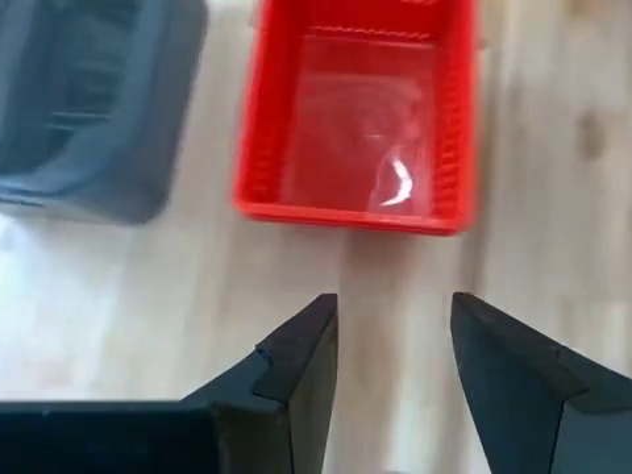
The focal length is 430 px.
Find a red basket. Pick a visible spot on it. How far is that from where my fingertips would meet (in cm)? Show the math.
Where the fingertips would meet: pixel (400, 315), depth ≈ 11.0 cm
Red basket: pixel (360, 150), depth ≈ 27.5 cm
Ahead = object depth - fingertip depth = 27.5 - 11.0 = 16.5 cm
Right of the fingertips ≈ -1.1 cm
Down from the fingertips ≈ -7.7 cm
Straight-line distance = √(ahead² + right² + down²) = √(16.5² + (-1.1)² + (-7.7)²) = 18.2 cm
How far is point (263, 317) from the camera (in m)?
0.26
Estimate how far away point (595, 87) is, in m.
0.30
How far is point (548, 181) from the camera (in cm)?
28.1
